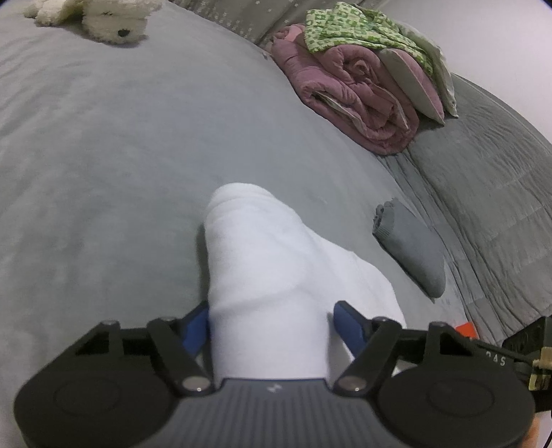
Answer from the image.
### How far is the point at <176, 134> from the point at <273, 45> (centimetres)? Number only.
118.0

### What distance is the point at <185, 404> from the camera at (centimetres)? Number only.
4.8

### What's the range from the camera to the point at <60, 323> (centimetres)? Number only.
8.6

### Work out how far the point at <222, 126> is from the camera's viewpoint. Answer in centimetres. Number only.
31.3

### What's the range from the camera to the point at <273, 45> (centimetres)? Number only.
110.7

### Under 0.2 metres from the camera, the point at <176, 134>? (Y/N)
N

